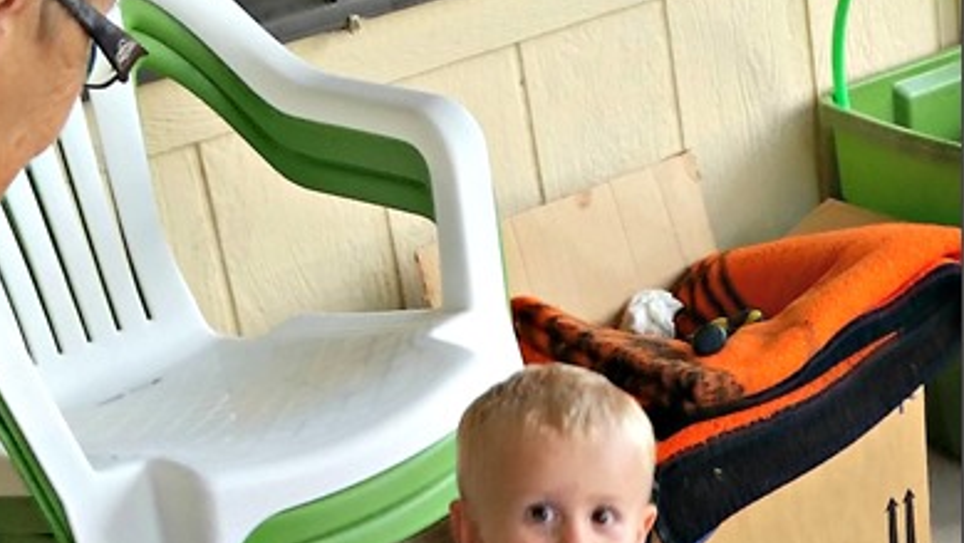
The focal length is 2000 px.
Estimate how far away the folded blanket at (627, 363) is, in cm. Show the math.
Edges: (514, 298), (715, 413)
Real span ≈ 31.5 cm
Span in pixels = √((715 − 514)² + (413 − 298)²) = 232 px
Depth = focal length × real span / span in pixels = 2000 × 31.5 / 232 = 271.6 cm
